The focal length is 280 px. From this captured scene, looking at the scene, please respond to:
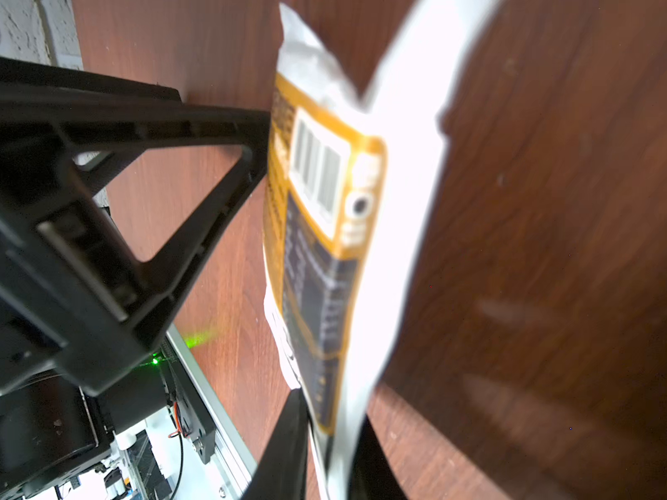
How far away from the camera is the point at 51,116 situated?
0.061m

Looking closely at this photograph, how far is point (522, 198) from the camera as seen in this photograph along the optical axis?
0.193 ft

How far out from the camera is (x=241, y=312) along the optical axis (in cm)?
16.5

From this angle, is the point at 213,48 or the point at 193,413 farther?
the point at 193,413

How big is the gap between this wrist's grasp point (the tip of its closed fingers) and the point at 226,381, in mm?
150

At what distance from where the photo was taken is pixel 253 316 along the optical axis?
156mm

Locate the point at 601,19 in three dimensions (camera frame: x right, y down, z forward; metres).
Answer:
(0.043, -0.035, 0.046)

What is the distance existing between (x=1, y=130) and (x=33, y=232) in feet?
0.069

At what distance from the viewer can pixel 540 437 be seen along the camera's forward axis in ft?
0.225

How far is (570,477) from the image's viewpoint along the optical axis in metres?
0.067

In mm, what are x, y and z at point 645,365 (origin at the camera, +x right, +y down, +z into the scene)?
(57, 20, 54)

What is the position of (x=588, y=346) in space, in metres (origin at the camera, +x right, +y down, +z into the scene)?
(0.051, 0.018, 0.058)

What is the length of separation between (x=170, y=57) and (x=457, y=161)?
0.162m

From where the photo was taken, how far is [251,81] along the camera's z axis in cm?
10.7

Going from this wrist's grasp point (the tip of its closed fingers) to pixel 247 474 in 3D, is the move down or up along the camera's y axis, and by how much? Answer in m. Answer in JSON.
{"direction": "down", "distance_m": 0.118}

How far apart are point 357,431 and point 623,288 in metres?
0.060

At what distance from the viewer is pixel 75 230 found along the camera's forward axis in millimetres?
71

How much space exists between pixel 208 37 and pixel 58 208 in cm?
9.4

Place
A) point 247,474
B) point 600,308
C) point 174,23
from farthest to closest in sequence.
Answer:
point 247,474 > point 174,23 > point 600,308

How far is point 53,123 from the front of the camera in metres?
0.062

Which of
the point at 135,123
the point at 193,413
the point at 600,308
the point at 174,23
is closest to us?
the point at 600,308

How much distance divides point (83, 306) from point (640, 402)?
0.414 feet

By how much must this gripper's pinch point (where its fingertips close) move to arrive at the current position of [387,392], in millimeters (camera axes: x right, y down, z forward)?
(21, -3, 3)

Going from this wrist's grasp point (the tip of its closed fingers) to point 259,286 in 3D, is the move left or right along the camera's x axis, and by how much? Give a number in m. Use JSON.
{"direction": "left", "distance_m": 0.036}

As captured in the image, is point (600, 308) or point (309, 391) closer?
point (600, 308)

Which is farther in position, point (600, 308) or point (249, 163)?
point (249, 163)
